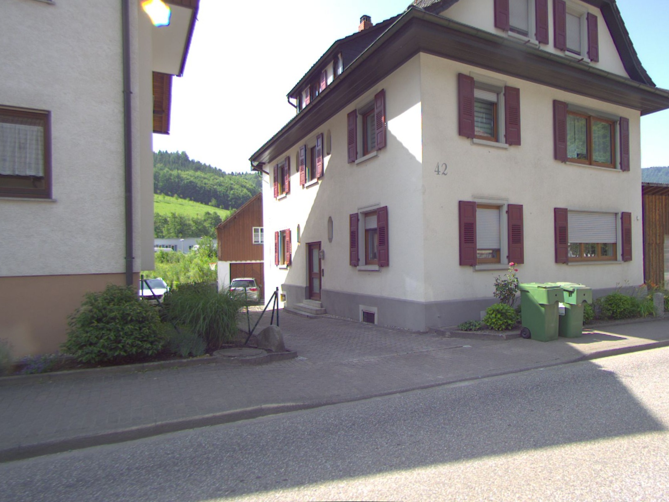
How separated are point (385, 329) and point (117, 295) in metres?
5.88

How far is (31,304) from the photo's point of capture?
6.19 meters

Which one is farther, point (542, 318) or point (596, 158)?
point (596, 158)

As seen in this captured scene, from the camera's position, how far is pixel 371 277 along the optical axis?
441 inches

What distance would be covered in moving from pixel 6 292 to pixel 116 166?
89.9 inches

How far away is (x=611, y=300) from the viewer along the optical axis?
1048cm

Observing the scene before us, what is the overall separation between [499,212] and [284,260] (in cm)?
961

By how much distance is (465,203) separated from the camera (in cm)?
977

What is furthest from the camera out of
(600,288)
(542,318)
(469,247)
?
(600,288)

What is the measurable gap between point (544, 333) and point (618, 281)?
6.98 meters

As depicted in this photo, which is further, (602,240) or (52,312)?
(602,240)

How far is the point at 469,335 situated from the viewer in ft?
27.1

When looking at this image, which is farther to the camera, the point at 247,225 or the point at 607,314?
the point at 247,225

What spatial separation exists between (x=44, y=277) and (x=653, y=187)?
31.2m

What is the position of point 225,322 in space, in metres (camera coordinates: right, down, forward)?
(-1.73, 1.10, 6.68)

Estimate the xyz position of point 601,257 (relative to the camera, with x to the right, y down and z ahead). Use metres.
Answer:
(8.41, 0.19, 12.53)

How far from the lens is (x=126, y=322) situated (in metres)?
5.75

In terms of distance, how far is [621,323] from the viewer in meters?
9.53

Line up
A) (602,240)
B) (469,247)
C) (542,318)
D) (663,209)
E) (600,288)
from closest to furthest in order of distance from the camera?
(542,318)
(469,247)
(600,288)
(602,240)
(663,209)

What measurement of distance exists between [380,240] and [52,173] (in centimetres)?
696

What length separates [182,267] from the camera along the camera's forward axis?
2222 inches

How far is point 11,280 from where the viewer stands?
20.0 ft

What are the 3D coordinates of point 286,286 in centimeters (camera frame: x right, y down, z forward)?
(-200, 144, 1753)
